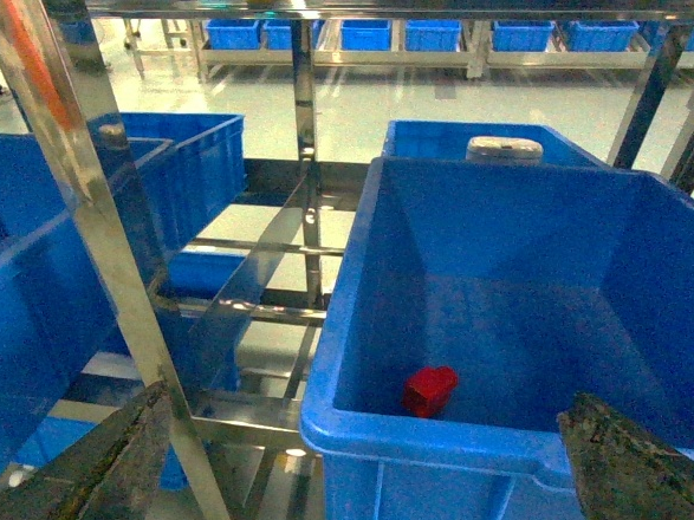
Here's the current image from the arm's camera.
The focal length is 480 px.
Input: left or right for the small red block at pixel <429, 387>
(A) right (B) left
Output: A
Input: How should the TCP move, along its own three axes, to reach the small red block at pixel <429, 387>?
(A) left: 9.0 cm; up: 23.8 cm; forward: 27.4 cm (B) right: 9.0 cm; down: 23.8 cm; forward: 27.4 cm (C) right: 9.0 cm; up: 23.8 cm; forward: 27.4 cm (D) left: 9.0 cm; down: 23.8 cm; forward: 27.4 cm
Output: B
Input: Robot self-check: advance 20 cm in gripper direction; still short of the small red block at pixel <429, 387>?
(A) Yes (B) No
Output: A
